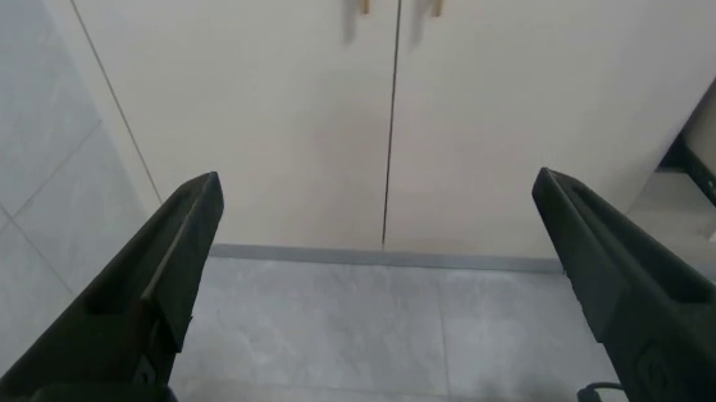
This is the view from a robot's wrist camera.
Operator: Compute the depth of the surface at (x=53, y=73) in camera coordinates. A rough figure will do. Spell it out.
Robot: fifty-two centimetres
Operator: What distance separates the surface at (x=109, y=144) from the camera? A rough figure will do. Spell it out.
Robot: sixty-four centimetres
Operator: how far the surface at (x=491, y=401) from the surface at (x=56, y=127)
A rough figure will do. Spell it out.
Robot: seventy-seven centimetres
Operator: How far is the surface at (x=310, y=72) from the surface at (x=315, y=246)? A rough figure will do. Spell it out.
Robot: thirty-five centimetres
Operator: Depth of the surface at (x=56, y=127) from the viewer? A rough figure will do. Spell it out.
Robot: fifty-three centimetres
